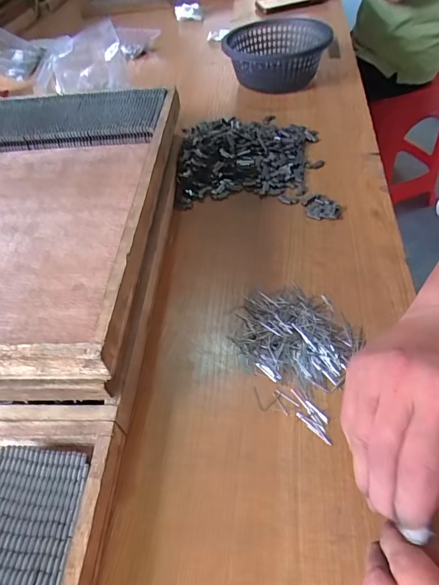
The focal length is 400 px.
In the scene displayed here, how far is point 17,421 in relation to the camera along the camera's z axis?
288 millimetres

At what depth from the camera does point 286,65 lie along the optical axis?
0.595 meters

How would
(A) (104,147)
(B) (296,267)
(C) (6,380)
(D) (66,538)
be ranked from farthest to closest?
(A) (104,147)
(B) (296,267)
(C) (6,380)
(D) (66,538)

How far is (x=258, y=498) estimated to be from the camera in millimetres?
265

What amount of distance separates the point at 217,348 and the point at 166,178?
0.228 m

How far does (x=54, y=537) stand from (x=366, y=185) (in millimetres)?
447

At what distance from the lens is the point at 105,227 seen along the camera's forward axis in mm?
364

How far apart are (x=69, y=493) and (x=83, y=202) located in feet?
0.840

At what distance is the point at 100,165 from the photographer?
0.435 metres

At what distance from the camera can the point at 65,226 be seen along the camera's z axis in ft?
1.212

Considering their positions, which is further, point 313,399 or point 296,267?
point 296,267

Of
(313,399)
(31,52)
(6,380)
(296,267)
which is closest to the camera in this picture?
(6,380)

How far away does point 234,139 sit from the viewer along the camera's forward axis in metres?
0.502

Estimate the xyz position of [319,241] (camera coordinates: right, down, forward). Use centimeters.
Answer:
(10.4, -5.3, 41.9)

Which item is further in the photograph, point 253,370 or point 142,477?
point 253,370

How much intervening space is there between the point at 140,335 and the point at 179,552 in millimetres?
160

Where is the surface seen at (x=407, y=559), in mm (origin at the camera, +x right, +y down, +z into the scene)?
(88, 125, 188)

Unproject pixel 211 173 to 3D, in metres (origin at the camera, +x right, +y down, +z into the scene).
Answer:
(-0.009, -0.147, 0.497)

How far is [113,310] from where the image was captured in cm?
27.1

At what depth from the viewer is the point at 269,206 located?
1.537ft

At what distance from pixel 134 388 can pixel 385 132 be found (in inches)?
49.10

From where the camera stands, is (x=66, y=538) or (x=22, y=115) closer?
(x=66, y=538)

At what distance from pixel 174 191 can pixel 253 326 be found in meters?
0.210
